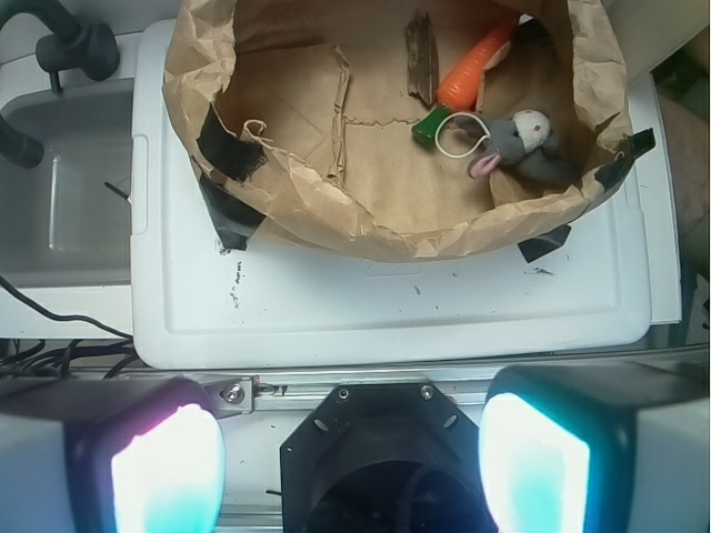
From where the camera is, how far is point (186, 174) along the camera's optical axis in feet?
0.945

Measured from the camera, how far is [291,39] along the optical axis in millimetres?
272

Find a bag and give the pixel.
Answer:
(367, 235)

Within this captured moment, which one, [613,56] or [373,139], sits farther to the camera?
[373,139]

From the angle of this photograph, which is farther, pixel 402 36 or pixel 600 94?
pixel 402 36

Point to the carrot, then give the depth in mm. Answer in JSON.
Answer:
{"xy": [472, 77], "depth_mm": 260}

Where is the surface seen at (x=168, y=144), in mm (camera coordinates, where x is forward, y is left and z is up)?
(291, 137, 103)

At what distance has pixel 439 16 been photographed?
267mm

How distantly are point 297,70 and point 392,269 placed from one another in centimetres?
16.9

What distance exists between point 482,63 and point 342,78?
0.341ft

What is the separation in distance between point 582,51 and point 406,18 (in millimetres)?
139

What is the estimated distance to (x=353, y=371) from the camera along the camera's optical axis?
0.906 feet

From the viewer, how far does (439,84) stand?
10.69 inches

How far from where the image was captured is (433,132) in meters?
0.268

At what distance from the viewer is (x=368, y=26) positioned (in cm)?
27.0

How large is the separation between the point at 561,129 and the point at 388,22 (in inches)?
5.92

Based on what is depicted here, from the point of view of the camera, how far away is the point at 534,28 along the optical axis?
247 millimetres

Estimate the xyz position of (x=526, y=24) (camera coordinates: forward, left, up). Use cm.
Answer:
(25.3, -13.9, 18.2)
